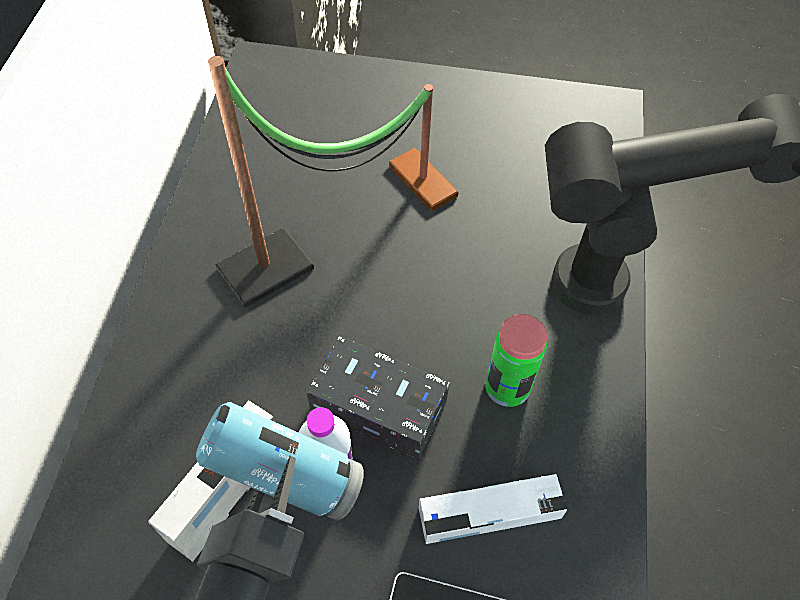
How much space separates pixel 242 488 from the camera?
951 mm

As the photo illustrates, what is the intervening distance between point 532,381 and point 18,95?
0.706m

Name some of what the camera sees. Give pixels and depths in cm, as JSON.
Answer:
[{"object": "box", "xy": [379, 396], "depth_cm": 98.0}]

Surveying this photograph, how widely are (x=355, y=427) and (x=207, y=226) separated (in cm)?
41.7

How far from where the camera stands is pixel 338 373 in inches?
39.21

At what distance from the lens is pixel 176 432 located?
3.326ft

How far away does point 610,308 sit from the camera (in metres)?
1.108

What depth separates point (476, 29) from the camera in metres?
2.453

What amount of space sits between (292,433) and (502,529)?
353 millimetres

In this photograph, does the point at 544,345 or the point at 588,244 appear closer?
the point at 544,345

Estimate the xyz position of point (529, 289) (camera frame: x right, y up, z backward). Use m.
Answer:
(0.193, 0.016, -1.141)

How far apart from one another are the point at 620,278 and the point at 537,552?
411 mm

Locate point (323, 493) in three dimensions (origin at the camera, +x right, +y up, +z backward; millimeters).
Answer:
(-72, -183, -722)

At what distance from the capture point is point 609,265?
41.23 inches

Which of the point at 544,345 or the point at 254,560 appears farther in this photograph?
the point at 544,345

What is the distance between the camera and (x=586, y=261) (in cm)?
106.0

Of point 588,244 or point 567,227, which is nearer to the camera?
point 588,244

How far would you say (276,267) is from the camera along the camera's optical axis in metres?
1.137
